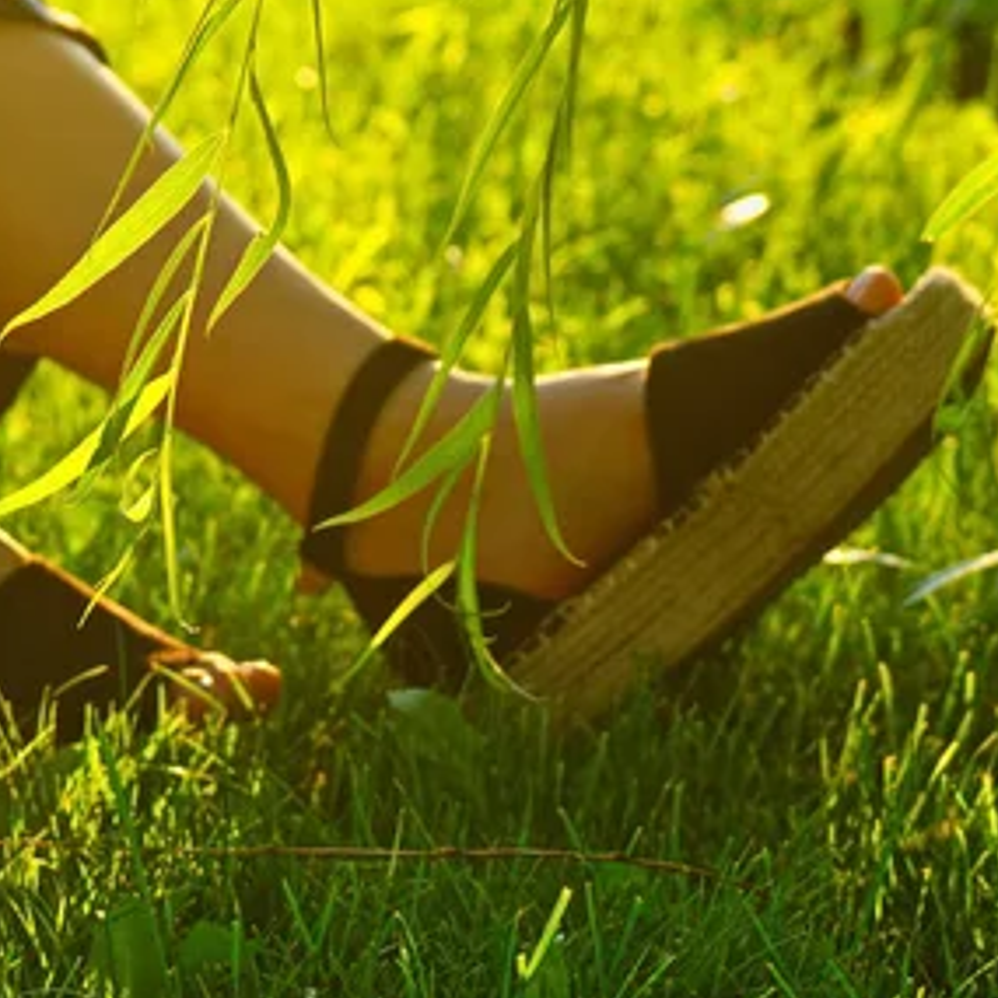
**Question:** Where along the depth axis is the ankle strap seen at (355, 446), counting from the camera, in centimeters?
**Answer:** 165 centimeters.

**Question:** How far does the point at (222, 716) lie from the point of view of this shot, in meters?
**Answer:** 1.59 meters.

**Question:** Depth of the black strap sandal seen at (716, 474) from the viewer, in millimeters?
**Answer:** 1620 millimeters.

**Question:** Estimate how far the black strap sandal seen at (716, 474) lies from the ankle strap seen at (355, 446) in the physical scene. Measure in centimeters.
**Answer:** 13 centimeters.

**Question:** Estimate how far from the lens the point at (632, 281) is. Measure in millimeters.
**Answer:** 2209 millimeters.

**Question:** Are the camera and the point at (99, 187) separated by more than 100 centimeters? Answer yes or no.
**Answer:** Yes.

